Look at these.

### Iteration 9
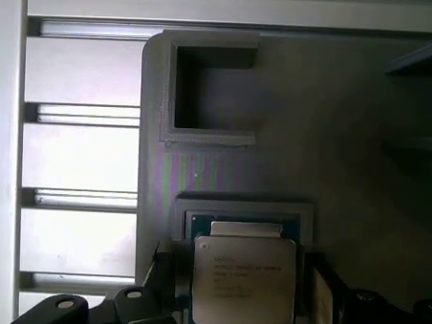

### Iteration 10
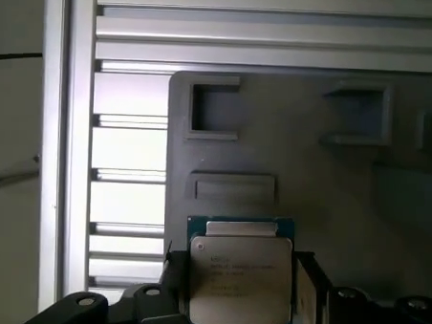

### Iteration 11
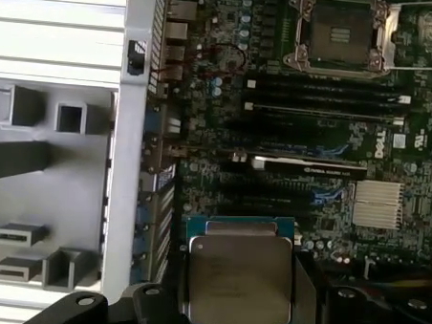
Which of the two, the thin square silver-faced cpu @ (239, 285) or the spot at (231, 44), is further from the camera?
the spot at (231, 44)
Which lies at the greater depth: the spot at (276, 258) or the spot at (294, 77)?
the spot at (294, 77)
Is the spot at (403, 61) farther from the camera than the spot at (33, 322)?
yes
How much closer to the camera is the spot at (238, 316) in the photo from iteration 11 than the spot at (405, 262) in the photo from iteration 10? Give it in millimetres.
113 mm
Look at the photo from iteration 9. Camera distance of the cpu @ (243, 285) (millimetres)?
approximately 158 mm
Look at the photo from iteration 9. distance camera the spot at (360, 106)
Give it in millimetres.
approximately 166 mm
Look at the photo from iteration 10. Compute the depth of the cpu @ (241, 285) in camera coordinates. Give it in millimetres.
approximately 158 mm
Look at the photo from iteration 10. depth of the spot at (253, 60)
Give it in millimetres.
approximately 269 mm
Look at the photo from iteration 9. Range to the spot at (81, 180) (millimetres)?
approximately 174 mm
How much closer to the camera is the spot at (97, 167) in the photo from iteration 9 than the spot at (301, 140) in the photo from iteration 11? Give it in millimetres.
193 mm
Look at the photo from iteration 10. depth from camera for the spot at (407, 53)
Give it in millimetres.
approximately 269 mm
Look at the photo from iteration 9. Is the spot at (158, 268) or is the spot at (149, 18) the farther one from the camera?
the spot at (149, 18)
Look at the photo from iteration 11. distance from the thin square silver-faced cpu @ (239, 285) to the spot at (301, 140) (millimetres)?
approximately 232 mm
